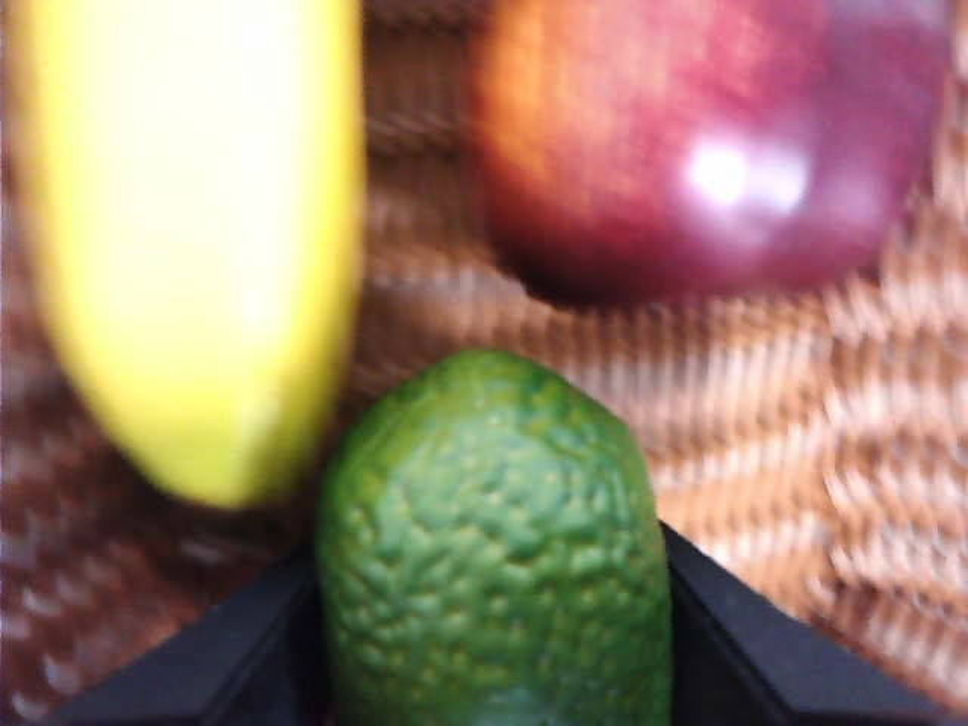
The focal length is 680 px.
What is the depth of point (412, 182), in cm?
12.7
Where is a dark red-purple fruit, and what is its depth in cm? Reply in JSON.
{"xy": [711, 152], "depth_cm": 8.1}
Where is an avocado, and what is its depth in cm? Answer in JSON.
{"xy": [492, 575], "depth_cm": 7.5}
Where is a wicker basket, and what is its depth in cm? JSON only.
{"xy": [757, 439], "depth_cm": 14.9}
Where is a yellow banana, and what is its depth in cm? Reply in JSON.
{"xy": [198, 227], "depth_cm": 8.6}
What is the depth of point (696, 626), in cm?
9.0
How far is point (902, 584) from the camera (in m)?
0.141
